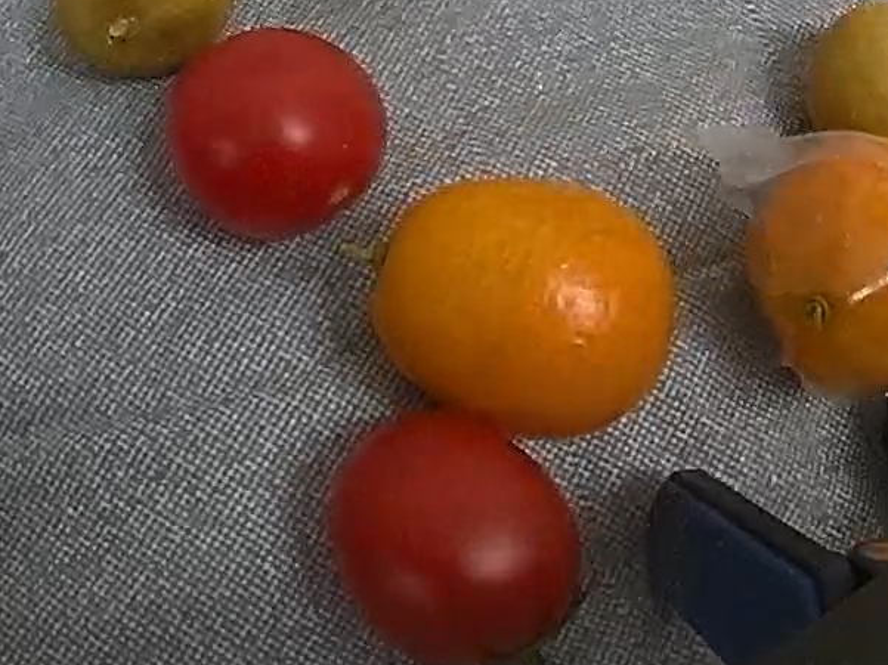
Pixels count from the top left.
Which side should I shove the red tomato seen at (277, 129) from, left or right, so it slides out of the frame across the more distant side edge?
left
Would the red tomato seen at (277, 129) appear on the left or right if this photo were shown mirrored?
right
